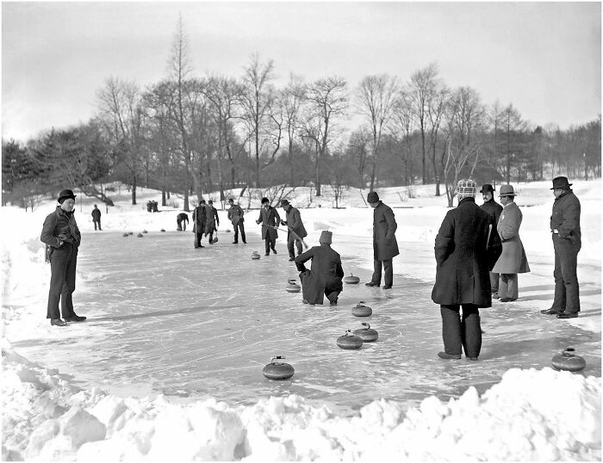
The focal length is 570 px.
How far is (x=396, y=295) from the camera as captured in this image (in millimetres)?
8547

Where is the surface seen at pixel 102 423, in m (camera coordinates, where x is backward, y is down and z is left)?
(-3.48, 1.18, 1.21)

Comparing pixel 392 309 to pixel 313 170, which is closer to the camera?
pixel 392 309

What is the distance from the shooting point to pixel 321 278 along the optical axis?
778cm

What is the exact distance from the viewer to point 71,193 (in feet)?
21.2

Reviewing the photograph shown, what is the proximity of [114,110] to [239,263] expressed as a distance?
105 ft

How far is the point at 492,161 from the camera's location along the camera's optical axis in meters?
44.8

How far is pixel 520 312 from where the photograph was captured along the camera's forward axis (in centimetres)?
715

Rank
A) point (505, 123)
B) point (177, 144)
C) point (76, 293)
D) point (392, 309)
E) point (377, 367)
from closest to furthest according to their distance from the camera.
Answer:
point (377, 367) → point (392, 309) → point (76, 293) → point (177, 144) → point (505, 123)

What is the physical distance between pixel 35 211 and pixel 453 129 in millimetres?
29300

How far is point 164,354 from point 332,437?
258 centimetres

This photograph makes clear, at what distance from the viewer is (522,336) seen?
5.97 m

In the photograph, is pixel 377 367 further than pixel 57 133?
No

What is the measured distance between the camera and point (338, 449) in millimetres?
3105

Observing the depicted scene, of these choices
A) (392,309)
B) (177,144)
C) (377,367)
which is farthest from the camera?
(177,144)

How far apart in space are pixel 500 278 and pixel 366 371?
162 inches

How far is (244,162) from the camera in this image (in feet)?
98.2

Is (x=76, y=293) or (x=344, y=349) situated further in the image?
(x=76, y=293)

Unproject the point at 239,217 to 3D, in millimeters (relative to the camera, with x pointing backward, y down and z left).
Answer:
(-18000, -449, 1973)

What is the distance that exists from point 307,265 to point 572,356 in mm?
8435

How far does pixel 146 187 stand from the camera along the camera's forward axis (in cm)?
5369

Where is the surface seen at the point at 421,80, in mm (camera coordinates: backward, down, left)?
(-35188, -9337, -7421)

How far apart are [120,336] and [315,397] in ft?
9.44
